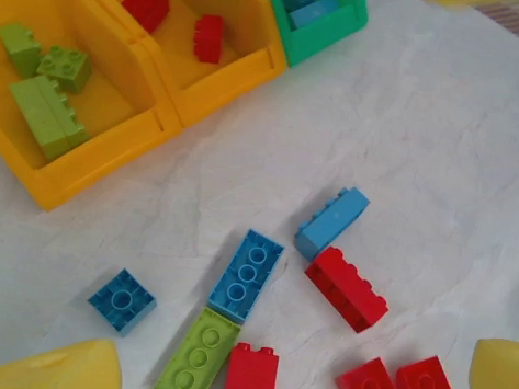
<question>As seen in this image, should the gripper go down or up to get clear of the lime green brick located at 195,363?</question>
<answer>up</answer>
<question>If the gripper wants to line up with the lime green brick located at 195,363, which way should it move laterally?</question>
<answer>left</answer>
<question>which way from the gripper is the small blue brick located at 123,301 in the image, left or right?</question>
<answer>left</answer>
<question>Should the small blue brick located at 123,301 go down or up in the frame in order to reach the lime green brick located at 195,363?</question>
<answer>down</answer>
